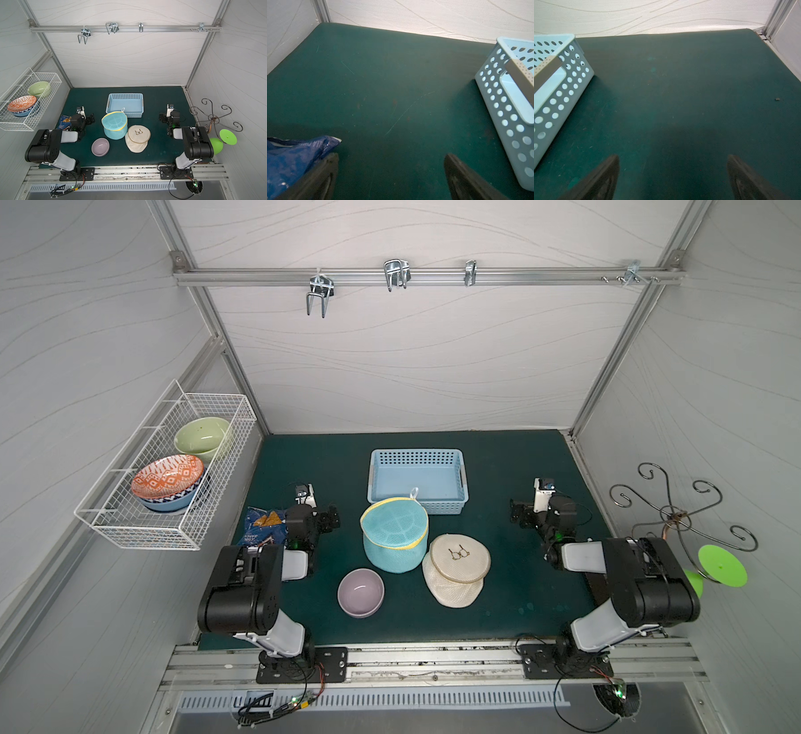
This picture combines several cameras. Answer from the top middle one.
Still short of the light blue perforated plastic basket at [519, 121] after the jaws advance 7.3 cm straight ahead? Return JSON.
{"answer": false}
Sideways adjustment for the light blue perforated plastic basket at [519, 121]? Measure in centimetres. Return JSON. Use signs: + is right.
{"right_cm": 16.5}
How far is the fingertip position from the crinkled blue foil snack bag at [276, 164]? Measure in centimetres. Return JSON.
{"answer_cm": 9.8}
